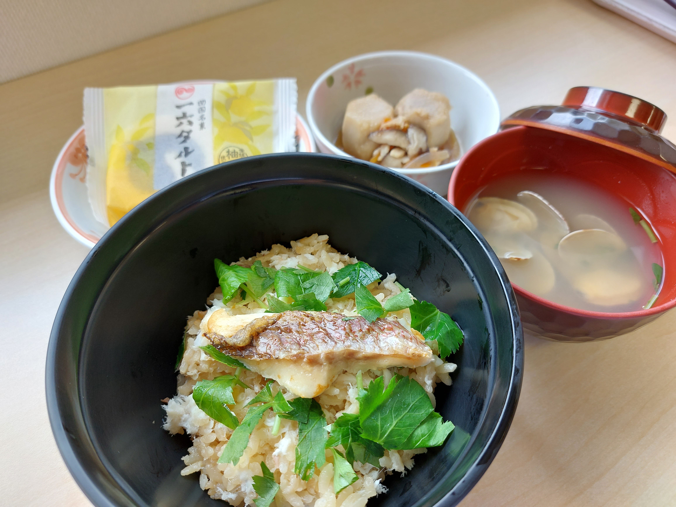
- real length of the small white bowl located at (392, 89) (inches): 4.2
- the grilled fish fillet actual length (inches): 3.1
- the yellow snack package size along longest axis (inches): 4.5
- max dimension of the clam shell located at (608, 286) (inches): 1.2
- farther one between the small white bowl located at (392, 89) and the grilled fish fillet: small white bowl
